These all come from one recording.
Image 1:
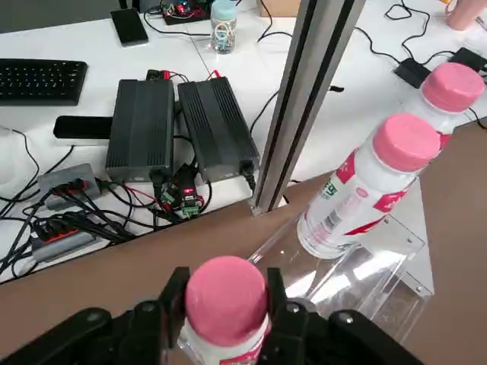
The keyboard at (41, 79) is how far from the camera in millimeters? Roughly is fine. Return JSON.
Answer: {"estimate_mm": 698}
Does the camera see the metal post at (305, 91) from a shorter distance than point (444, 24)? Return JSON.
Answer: {"estimate": true}
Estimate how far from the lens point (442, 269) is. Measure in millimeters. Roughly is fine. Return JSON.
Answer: {"estimate_mm": 552}
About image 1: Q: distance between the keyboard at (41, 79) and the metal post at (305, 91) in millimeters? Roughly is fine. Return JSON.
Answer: {"estimate_mm": 693}
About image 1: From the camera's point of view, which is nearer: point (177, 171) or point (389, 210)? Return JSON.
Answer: {"estimate": "point (389, 210)"}
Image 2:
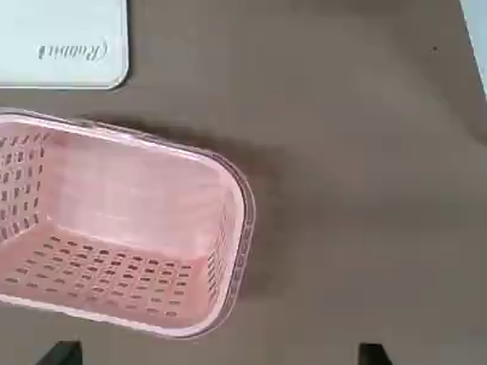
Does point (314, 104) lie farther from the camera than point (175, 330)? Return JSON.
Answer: {"estimate": true}
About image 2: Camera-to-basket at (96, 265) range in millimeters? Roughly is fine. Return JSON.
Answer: {"estimate_mm": 578}
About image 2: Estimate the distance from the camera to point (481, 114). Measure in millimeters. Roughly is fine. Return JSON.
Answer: {"estimate_mm": 603}
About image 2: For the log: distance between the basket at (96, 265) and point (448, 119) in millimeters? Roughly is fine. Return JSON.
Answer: {"estimate_mm": 485}
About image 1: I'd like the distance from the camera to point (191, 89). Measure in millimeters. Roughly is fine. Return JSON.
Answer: {"estimate_mm": 670}
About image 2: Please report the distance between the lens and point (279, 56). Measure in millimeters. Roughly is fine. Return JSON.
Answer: {"estimate_mm": 593}
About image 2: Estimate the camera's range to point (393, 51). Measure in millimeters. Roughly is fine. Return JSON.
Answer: {"estimate_mm": 590}
